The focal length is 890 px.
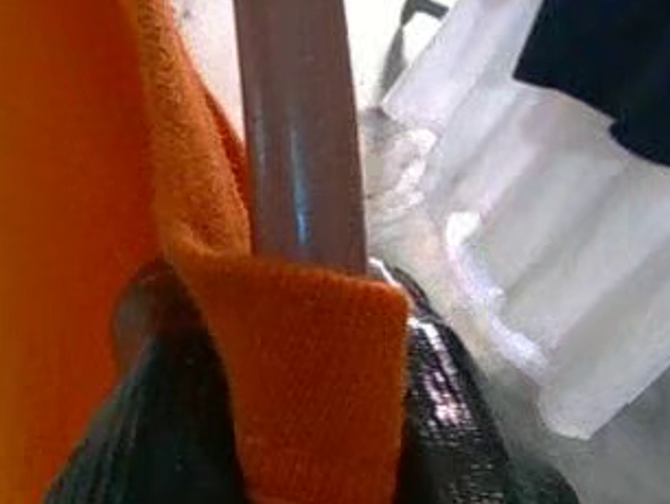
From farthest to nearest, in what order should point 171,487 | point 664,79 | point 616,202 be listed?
point 616,202 > point 664,79 > point 171,487

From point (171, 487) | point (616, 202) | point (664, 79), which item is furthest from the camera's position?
point (616, 202)

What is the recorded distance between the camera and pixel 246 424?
0.201 ft

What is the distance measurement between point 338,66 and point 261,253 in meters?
0.016

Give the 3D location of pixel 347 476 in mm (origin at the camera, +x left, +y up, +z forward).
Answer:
(-1, -15, 61)

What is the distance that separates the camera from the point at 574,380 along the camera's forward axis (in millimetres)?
845

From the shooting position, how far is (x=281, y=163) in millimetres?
69

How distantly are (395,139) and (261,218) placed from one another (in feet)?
3.496

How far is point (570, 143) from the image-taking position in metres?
0.798

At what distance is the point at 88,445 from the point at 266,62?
32 mm

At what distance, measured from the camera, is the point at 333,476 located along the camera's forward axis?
0.060 meters

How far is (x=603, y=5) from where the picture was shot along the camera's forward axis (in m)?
0.687

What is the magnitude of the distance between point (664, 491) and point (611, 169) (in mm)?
373

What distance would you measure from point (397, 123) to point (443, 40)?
0.221m

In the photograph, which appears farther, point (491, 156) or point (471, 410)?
point (491, 156)

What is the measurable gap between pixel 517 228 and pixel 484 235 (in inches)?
2.03

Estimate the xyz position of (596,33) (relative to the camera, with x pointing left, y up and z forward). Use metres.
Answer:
(-0.190, 0.160, 0.696)

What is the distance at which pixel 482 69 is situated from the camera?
34.30 inches

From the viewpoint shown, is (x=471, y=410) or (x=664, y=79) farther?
(x=664, y=79)

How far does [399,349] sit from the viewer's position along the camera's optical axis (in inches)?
2.57

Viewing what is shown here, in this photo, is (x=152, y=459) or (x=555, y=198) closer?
(x=152, y=459)

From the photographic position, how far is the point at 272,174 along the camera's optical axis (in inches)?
2.72

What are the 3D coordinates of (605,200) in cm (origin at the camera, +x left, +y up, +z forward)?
(-21.9, 4.2, 77.7)
